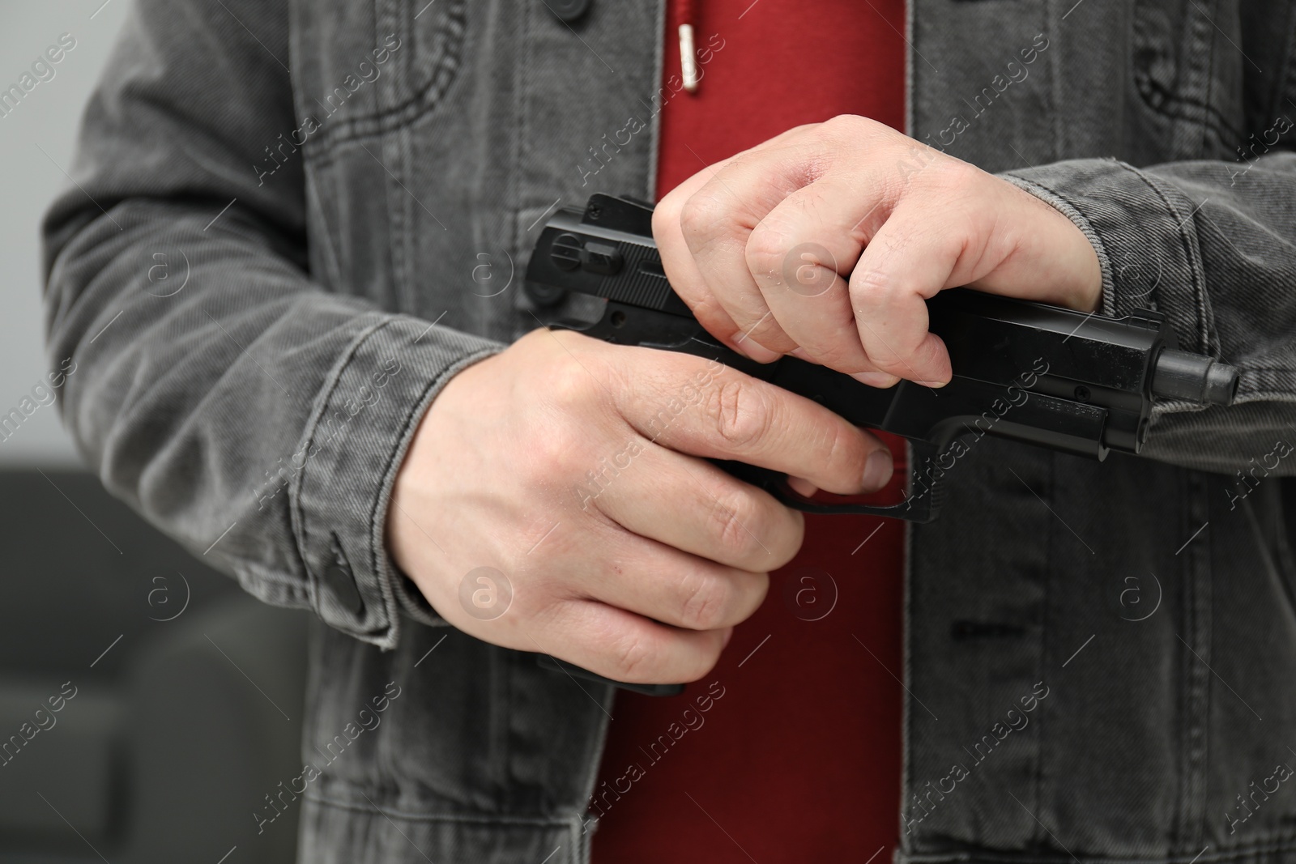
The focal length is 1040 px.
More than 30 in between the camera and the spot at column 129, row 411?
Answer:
no
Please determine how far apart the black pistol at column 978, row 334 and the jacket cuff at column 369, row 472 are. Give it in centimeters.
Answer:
19.1 cm
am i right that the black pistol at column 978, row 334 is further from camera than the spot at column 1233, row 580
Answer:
no
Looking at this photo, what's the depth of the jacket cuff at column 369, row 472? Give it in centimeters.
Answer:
33.3 cm
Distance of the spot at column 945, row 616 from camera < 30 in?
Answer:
yes
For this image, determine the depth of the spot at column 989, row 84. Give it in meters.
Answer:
0.344 m
